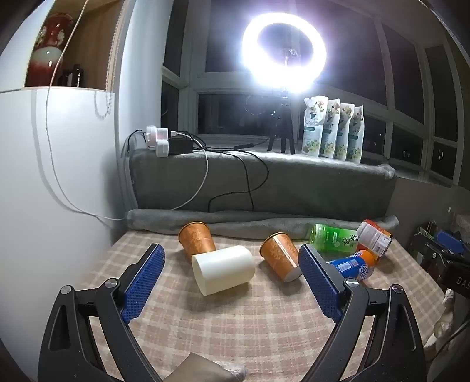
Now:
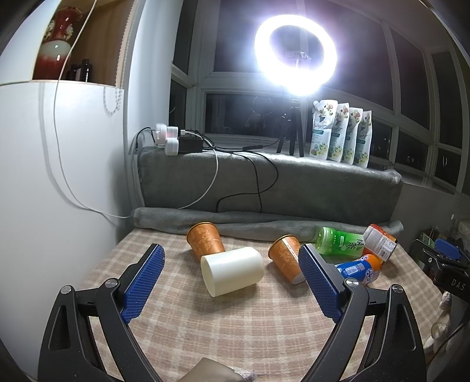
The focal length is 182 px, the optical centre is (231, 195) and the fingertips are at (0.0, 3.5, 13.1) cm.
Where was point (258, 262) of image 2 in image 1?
[248, 260]
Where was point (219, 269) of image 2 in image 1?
[209, 268]
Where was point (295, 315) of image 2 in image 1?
[287, 313]
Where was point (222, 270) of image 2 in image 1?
[212, 269]
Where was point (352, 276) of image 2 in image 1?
[348, 274]
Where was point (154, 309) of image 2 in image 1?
[147, 309]
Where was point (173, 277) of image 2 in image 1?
[165, 277]
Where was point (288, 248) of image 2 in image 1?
[279, 245]
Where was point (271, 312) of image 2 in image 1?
[263, 310]
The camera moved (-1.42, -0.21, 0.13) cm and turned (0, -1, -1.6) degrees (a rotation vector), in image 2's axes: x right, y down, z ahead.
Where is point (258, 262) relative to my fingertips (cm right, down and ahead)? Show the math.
Match in image 1: (248, 260)
Lens distortion: small
With the camera's turn undone = (248, 260) rotated by (0, 1, 1.6) degrees = (249, 261)
Disparity in x = 249 − 258 = -9 px, too small to triangulate
Depth ≈ 28.8 cm
Right of the camera ≈ 4.4 cm
Down from the camera ≈ 11.1 cm
Offset = (right, down, depth) − fingertips = (4.4, 11.1, 28.8) − (0.0, 3.5, 13.1) = (4.4, 7.6, 15.7) cm
Is that point where the fingertips would close? no
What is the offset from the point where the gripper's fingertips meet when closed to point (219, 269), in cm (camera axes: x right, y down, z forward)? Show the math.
Match in image 1: (209, 268)
Lens distortion: small
With the camera's turn undone = (209, 268) rotated by (0, 1, 1.6) degrees = (210, 267)
Disparity in x = 210 − 219 = -9 px, too small to triangulate
Depth ≈ 25.9 cm
Right of the camera ≈ -1.8 cm
Down from the camera ≈ 11.1 cm
Offset = (right, down, depth) − fingertips = (-1.8, 11.1, 25.9) − (0.0, 3.5, 13.1) = (-1.8, 7.6, 12.8) cm
Is that point where the fingertips would close? no
